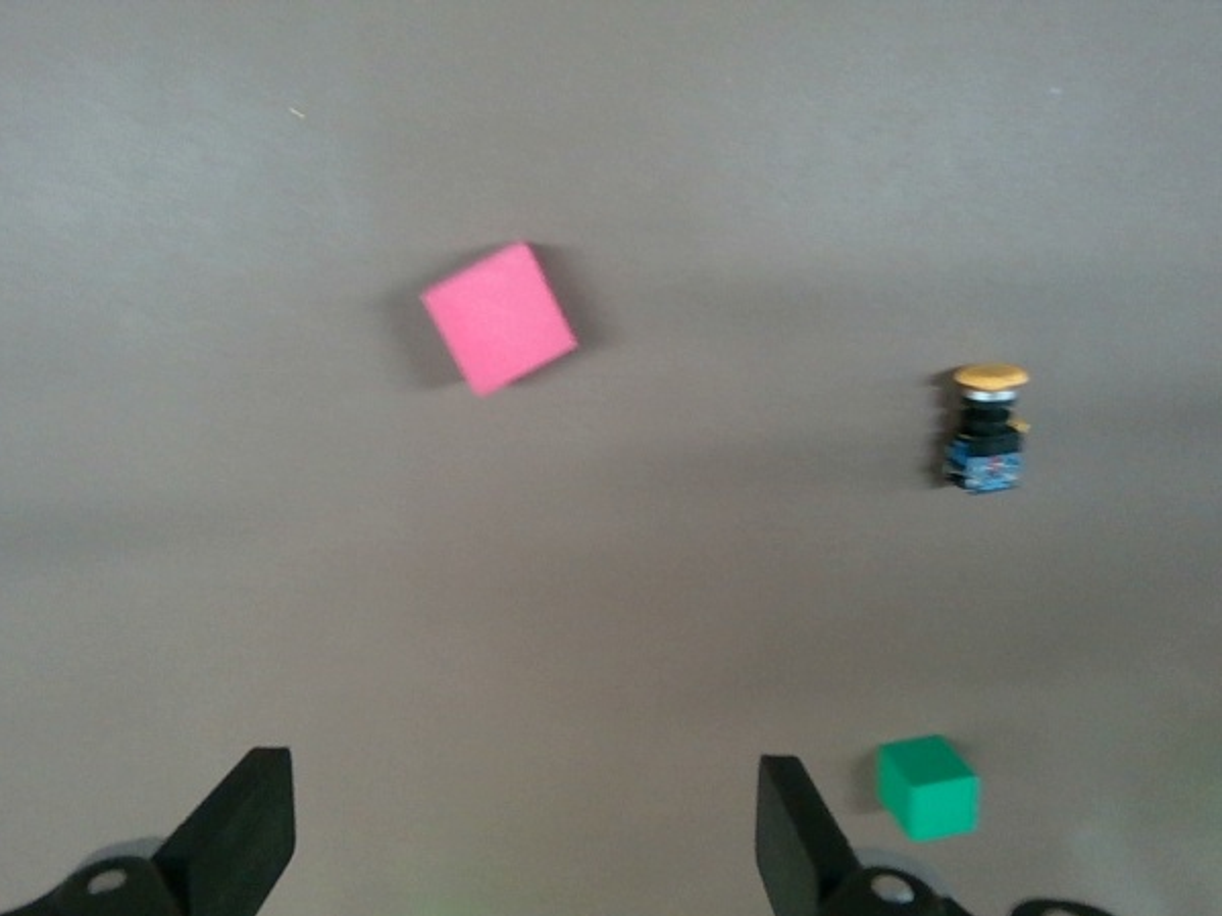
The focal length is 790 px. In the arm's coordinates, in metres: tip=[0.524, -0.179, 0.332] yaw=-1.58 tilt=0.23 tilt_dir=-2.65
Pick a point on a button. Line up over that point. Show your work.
Button: pixel (988, 423)
Going straight down, the gripper lands at: (495, 443)
Offset right in the image ≈ 0.307 m
Offset up in the image ≈ 0.005 m
Image right, in the arm's axes = (cos(yaw), sin(yaw)) = (cos(-1.58), sin(-1.58)) = (-0.009, -1.000)
Image up, in the arm's axes = (-sin(yaw), cos(yaw)) = (1.000, -0.009)
Move = offset right · image right + offset up · image up = 0.307 · (-0.009, -1.000) + 0.005 · (1.000, -0.009) = (0.002, -0.307) m
New position = tip + move = (0.524, -0.179) + (0.002, -0.307) = (0.526, -0.486) m
Length of the move = √(0.002² + (-0.307)²) = 0.307 m
Lined up already (within 0.02 m)? 0.307 ≥ 0.02, so no
